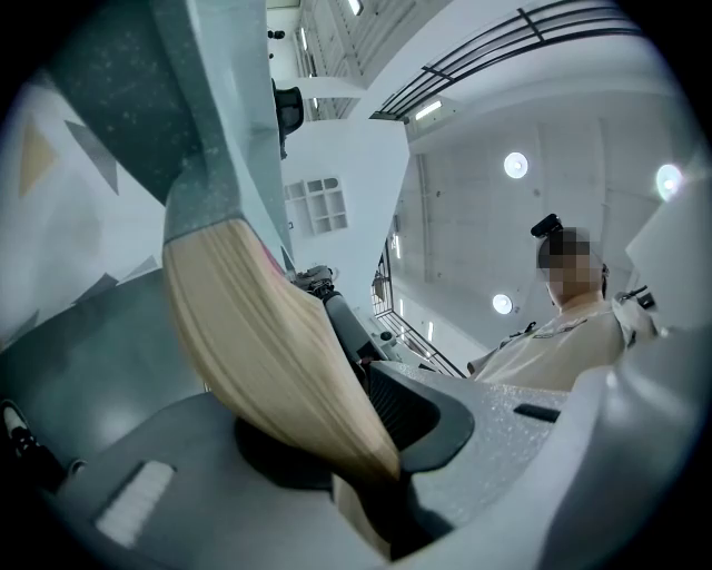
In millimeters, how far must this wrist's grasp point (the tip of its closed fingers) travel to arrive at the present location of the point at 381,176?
3747

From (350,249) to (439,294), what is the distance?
4.619 m

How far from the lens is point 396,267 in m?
8.598

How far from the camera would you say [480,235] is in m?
4.170

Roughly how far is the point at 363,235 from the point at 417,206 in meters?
4.121

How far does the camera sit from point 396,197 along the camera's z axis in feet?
11.269

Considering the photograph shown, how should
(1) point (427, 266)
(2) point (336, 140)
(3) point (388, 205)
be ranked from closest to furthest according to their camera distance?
(2) point (336, 140) → (3) point (388, 205) → (1) point (427, 266)

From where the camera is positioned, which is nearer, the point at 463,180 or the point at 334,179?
the point at 334,179

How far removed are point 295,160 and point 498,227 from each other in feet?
16.459

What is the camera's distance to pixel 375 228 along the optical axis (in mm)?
3516

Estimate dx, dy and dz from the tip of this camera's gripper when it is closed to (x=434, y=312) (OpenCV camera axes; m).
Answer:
(3.396, 1.215, 6.656)

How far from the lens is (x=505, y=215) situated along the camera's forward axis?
3293mm

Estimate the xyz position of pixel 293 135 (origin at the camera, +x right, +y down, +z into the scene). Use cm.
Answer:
(-104.6, -249.7, 220.2)

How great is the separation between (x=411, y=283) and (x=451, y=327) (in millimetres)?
2839

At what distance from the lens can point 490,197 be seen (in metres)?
3.500

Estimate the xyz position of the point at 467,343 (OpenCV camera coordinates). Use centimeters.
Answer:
(402.6, 217.2, 516.3)

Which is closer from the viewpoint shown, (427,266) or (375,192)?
(375,192)

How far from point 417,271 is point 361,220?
484.3 cm

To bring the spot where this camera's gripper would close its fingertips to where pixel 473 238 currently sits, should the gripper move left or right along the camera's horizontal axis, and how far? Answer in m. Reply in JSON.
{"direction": "right", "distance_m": 3.585}

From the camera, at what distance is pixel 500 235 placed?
3609 millimetres

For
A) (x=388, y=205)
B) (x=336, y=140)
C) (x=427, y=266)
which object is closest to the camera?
(x=336, y=140)

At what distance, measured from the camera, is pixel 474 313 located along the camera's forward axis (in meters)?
4.920

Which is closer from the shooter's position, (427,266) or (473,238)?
(473,238)

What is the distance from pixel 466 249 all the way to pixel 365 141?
14.037 feet

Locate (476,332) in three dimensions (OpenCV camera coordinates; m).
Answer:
(4.146, 1.693, 4.886)

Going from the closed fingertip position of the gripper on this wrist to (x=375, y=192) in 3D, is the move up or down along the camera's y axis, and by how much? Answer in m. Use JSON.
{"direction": "up", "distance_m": 1.901}

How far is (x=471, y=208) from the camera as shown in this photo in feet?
13.672
